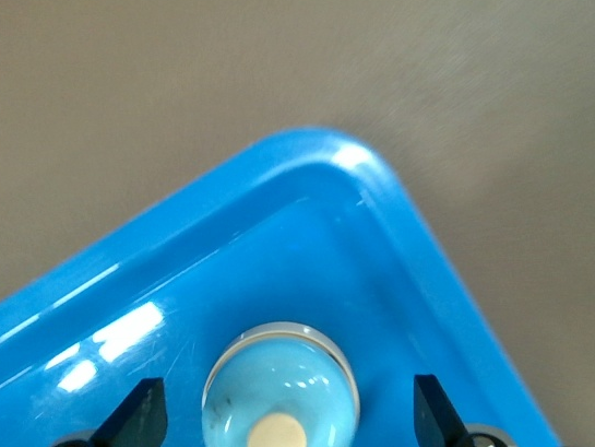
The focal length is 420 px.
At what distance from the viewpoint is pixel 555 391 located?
185mm

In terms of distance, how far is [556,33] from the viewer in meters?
0.185

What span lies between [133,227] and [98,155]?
0.057 m

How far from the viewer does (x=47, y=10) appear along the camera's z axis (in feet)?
0.635

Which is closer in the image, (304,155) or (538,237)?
(304,155)

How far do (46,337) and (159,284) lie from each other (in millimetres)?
45

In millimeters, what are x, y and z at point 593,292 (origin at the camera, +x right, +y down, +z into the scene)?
(135, 31, 184)

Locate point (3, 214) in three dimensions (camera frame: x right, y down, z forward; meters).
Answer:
(-0.131, -0.004, 0.193)

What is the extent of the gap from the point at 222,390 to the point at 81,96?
14.1 cm

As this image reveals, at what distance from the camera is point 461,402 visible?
7.11 inches

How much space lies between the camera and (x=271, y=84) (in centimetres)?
19.0

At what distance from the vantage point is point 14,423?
0.598ft

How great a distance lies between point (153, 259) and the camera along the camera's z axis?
159 millimetres

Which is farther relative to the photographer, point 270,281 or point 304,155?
point 270,281

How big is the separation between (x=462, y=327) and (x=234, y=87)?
13.9 centimetres

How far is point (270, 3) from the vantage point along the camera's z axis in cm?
19.0
